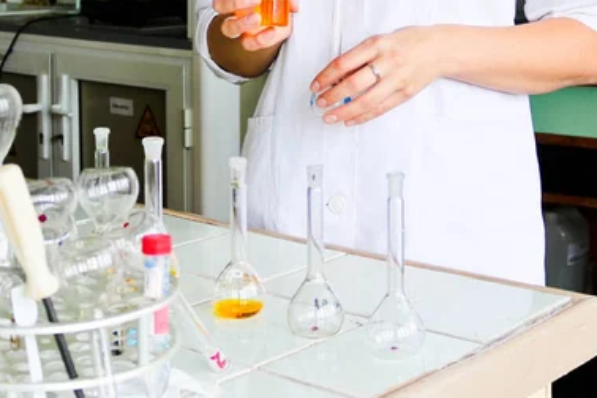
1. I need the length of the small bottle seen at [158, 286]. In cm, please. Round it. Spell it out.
Ten centimetres
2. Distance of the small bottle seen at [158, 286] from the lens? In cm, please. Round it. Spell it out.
One hundred fifty-three centimetres
